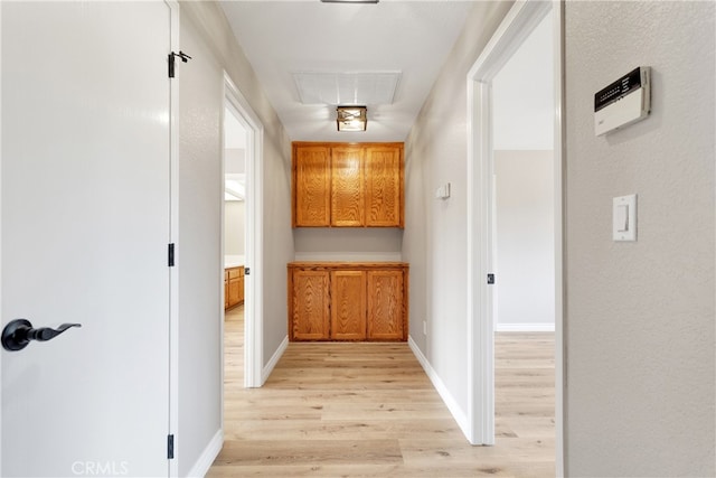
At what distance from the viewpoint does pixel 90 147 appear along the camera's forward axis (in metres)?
0.99

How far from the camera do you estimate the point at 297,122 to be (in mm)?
3707

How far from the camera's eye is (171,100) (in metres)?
1.44

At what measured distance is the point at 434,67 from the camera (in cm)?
261

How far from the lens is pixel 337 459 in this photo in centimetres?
186

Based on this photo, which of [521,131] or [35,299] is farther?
[521,131]

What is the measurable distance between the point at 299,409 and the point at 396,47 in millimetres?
2599

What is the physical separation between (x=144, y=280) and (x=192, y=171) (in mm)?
599

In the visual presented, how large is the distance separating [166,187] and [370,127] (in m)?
2.82

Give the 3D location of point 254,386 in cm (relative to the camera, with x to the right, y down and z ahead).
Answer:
(-84, 120, 278)

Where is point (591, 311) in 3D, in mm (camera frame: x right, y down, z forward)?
(699, 218, 1025)

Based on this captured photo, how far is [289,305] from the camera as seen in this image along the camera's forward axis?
13.5ft

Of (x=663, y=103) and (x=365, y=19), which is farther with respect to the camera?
(x=365, y=19)

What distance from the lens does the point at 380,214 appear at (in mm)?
4469

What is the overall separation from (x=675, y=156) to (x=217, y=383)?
2.18 metres

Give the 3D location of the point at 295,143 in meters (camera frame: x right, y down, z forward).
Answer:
(-0.79, -1.21, 4.36)

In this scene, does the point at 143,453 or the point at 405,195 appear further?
the point at 405,195

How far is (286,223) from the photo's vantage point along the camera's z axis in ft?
13.6

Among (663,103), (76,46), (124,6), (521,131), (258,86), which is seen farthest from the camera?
(521,131)

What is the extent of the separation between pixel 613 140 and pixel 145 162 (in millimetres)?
1532

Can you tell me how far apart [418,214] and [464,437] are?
209 cm

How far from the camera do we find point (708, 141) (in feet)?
2.26

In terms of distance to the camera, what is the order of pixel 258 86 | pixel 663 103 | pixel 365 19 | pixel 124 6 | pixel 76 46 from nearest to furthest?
pixel 663 103 → pixel 76 46 → pixel 124 6 → pixel 365 19 → pixel 258 86
